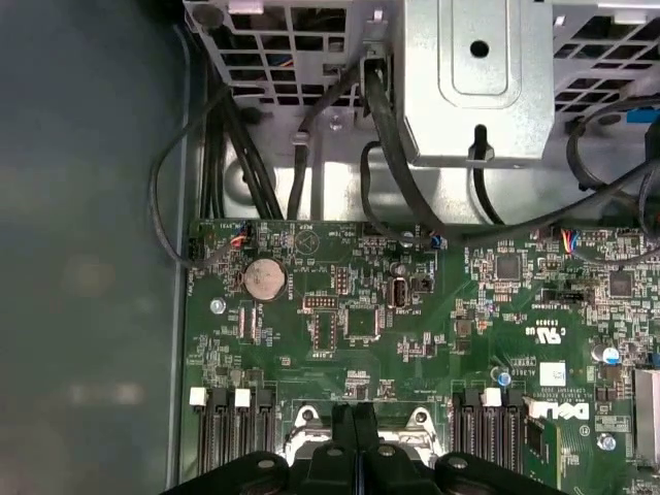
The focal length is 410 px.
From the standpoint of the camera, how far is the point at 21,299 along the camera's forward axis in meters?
0.100

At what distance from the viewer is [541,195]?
0.224 meters

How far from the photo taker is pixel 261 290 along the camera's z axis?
20.0 centimetres

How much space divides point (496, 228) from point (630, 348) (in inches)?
3.63

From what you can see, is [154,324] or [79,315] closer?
[79,315]

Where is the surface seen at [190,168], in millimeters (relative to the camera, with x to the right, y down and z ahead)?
(-72, -44, 213)

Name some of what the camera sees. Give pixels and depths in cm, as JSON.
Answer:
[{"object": "motherboard", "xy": [413, 341], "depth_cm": 20.5}]

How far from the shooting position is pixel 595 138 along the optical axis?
0.227 meters

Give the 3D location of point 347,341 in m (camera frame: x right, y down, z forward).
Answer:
(0.009, 0.044, 0.205)

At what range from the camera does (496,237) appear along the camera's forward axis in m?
0.201

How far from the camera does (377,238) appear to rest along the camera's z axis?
20.8 centimetres

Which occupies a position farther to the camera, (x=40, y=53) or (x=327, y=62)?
(x=327, y=62)

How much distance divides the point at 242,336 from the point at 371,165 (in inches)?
4.47

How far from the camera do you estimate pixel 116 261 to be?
0.470 feet

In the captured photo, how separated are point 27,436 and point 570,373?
0.223 meters

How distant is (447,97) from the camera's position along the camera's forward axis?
0.130 m

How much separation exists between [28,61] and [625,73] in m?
0.221

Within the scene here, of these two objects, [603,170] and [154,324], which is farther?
[603,170]
